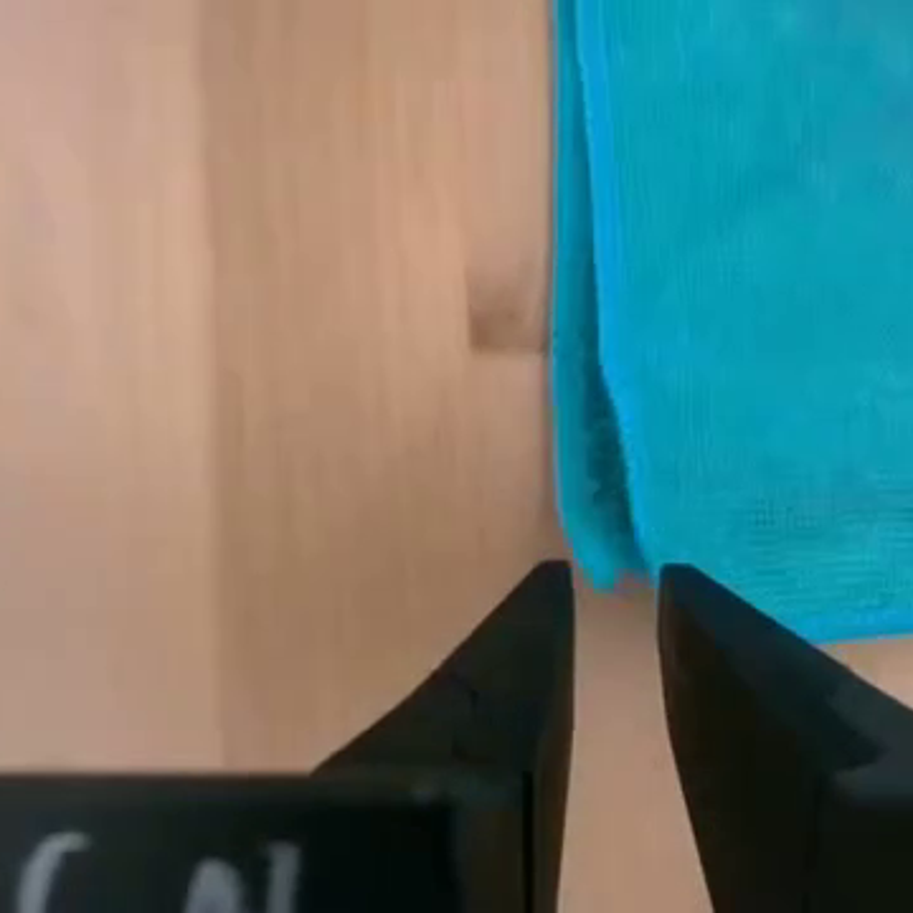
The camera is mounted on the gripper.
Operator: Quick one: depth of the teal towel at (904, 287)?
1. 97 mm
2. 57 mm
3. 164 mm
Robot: 3. 164 mm
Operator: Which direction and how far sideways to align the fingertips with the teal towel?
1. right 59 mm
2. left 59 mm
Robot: 1. right 59 mm
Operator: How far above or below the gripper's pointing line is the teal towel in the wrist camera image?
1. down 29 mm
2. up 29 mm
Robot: 2. up 29 mm
